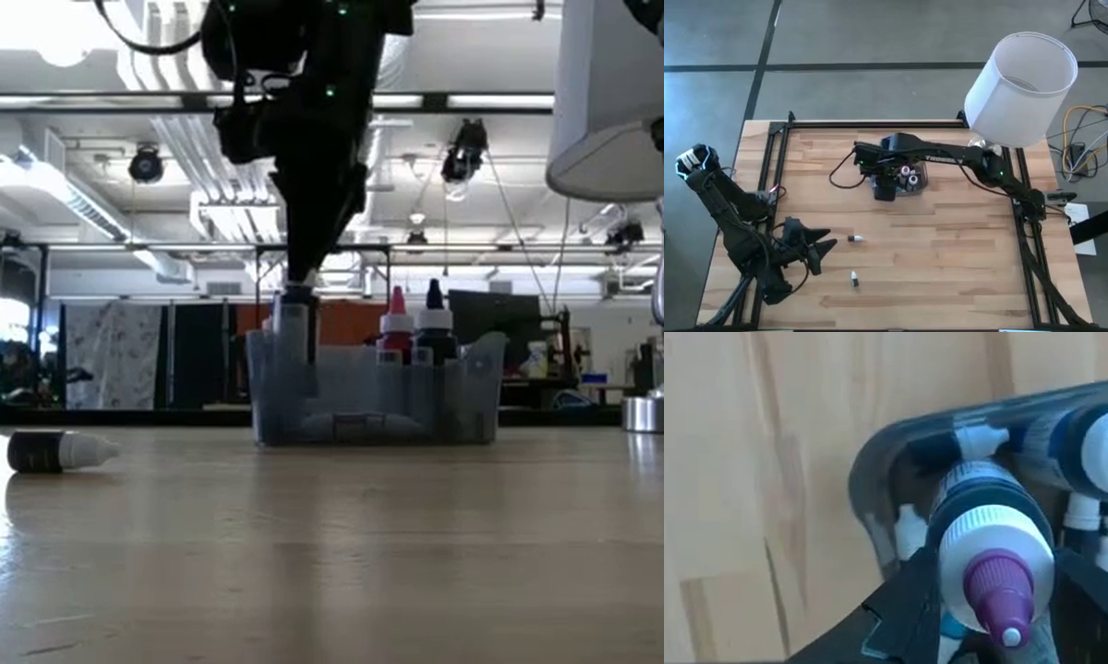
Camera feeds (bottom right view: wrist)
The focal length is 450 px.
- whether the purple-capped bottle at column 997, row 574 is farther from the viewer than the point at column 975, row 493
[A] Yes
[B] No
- B
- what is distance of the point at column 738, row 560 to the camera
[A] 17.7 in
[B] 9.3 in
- B
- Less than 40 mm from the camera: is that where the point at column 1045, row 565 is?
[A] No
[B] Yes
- A
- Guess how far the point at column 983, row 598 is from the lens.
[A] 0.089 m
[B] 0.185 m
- A
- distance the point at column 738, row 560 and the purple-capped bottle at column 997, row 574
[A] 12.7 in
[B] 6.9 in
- B
